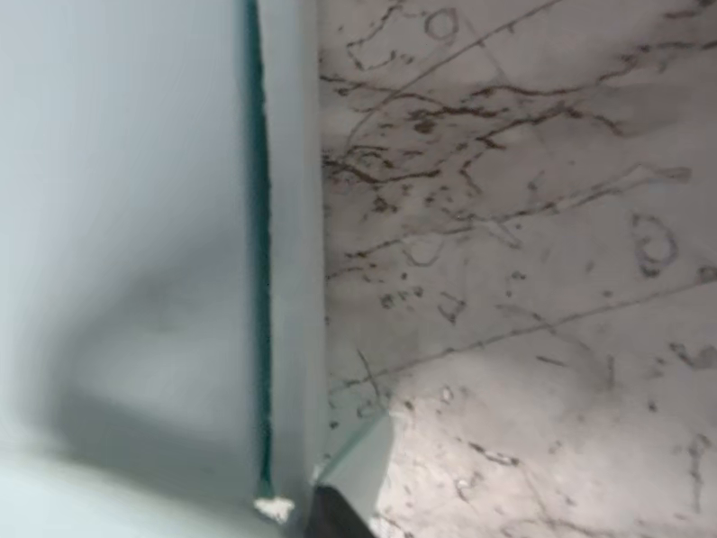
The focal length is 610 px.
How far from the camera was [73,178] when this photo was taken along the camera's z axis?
0.091 metres

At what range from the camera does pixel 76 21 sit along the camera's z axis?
0.086m

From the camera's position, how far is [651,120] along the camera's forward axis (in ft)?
0.410

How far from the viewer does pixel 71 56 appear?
87 millimetres

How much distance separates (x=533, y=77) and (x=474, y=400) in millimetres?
60

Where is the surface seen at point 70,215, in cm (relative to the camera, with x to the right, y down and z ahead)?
(-4.6, -0.8, 9.2)

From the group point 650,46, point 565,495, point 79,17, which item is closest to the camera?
point 79,17

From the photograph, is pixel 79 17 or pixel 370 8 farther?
pixel 370 8

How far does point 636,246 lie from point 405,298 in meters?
0.039

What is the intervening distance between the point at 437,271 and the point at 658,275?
3.4cm

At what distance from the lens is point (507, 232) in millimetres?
132

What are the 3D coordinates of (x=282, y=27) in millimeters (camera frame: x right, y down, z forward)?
(-10, -32, 85)

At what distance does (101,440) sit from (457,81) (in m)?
0.090

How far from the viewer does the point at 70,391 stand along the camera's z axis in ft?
0.322

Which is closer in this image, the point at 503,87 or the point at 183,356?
the point at 183,356

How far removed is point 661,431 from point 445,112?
0.211 ft

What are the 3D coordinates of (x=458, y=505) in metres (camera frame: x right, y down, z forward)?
(0.017, 0.044, 0.147)

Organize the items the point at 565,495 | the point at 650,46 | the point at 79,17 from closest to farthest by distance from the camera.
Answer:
the point at 79,17, the point at 650,46, the point at 565,495

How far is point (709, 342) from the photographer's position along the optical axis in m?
0.134

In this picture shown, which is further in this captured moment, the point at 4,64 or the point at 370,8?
the point at 370,8

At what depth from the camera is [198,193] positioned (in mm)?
90

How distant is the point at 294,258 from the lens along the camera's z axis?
3.67 inches

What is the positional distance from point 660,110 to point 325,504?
0.083m
